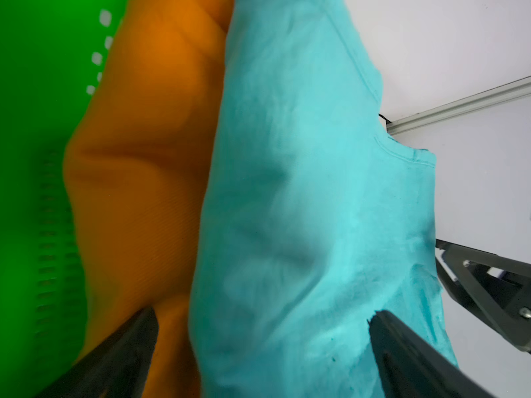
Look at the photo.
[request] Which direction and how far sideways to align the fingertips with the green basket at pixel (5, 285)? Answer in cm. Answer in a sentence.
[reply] To be in line with the green basket, the fingertips should slide 14.5 centimeters to the left.
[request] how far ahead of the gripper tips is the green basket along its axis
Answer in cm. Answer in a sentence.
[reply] The gripper's remaining advance to be level with the green basket is 2.6 centimeters.
